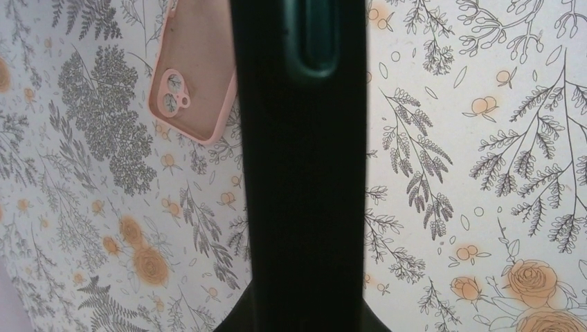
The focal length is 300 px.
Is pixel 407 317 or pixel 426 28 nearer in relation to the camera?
pixel 426 28

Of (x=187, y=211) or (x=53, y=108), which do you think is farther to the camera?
(x=53, y=108)

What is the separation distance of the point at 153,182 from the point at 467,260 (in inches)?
10.77

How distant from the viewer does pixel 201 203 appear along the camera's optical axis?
273 mm

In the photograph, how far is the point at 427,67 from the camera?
192 millimetres

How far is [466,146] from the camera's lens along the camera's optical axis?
0.19 metres

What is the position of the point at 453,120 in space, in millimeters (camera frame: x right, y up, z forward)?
(102, 29, 192)

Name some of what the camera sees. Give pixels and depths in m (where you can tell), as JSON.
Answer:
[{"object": "empty pink case", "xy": [194, 90], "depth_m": 0.250}, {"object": "black case", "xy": [297, 172]}]

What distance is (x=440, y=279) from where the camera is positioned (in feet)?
0.70

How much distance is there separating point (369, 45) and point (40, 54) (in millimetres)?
334

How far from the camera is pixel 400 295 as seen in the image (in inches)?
8.90

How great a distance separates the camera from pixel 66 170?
0.33m

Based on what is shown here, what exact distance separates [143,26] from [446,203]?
283 mm

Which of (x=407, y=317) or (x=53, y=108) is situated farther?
(x=53, y=108)

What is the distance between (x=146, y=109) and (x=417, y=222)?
25.0 cm

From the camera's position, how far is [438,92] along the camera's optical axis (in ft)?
0.63

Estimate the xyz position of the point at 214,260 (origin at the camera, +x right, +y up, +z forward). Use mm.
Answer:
(-76, -90, 281)

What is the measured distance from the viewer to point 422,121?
19.9 centimetres
